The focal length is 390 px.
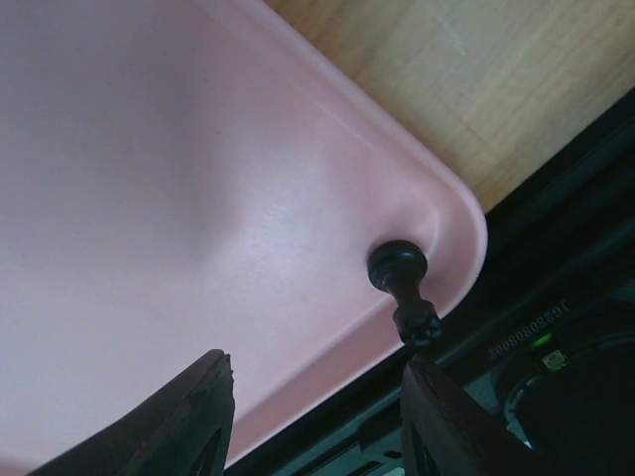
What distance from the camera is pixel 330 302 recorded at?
12.8 centimetres

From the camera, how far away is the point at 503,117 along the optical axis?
0.10 metres

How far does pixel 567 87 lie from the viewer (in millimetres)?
93

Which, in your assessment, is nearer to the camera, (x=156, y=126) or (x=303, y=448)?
(x=156, y=126)

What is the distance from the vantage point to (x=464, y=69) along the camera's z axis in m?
0.09

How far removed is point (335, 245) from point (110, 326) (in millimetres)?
79

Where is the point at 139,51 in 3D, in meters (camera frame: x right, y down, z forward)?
(-0.037, -0.038, 0.079)

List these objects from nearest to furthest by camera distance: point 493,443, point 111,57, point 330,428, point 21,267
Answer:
point 493,443 < point 111,57 < point 21,267 < point 330,428

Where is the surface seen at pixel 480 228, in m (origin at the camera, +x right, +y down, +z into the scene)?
(0.041, -0.002, 0.098)

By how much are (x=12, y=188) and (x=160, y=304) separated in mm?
51

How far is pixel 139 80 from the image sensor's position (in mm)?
82

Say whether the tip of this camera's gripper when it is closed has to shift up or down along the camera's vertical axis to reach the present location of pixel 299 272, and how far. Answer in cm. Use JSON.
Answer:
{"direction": "up", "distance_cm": 2.3}

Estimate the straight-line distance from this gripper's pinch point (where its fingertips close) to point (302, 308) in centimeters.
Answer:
3.6

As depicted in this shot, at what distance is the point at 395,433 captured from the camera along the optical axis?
0.18 m

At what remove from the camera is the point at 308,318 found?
0.13 m

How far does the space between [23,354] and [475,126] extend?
6.28 inches

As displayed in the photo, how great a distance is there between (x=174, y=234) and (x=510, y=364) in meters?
0.13

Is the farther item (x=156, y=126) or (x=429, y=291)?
(x=429, y=291)

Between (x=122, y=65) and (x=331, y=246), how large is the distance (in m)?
0.07

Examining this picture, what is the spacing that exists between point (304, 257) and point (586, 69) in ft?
0.28

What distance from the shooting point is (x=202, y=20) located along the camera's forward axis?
7.7 centimetres

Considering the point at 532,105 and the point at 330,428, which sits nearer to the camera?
the point at 532,105

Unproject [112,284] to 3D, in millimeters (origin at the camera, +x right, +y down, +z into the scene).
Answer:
(-62, 14, 116)

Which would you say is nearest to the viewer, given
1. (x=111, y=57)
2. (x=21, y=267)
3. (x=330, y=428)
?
(x=111, y=57)

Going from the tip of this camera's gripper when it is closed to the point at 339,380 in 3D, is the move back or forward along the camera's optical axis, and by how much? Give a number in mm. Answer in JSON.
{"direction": "forward", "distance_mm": 40}

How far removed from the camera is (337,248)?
0.376ft

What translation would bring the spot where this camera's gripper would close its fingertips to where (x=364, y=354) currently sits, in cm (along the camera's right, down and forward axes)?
(1.5, 0.6, 3.5)
